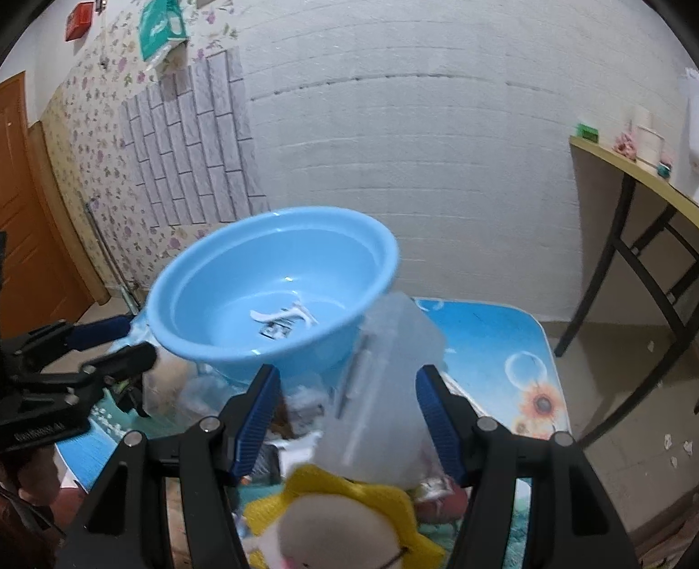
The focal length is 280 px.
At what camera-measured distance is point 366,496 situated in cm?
11.7

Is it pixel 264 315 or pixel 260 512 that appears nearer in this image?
pixel 260 512

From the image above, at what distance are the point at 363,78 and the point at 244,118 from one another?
358 mm

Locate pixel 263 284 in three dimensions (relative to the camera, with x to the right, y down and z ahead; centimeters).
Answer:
(-11.8, 0.0, 37.0)

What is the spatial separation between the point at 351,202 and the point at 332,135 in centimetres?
20.4

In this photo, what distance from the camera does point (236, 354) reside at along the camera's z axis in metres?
0.161

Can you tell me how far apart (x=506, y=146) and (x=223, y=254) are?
27.19 inches

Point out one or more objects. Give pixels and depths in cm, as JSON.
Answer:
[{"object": "yellow-hooded plush doll", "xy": [342, 531], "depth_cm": 9.6}, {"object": "frosted translucent plastic box", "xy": [388, 376], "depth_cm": 14.4}, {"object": "sky-printed blue worktop", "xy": [497, 349], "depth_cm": 25.8}, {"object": "round light-blue plastic basin", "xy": [279, 303], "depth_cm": 34.8}]

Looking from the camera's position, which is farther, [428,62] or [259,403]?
[428,62]

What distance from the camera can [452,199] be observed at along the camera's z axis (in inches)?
27.64

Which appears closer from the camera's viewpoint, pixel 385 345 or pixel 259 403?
pixel 259 403

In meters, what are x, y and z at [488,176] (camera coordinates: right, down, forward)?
(0.367, -0.289, 0.634)

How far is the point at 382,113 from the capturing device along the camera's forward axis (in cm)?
60.5

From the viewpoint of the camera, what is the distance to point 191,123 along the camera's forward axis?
2.272ft

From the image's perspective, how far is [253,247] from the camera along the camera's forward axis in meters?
0.360

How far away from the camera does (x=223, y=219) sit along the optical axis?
911 mm

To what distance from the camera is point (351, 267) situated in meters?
0.326

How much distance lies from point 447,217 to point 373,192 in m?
0.220
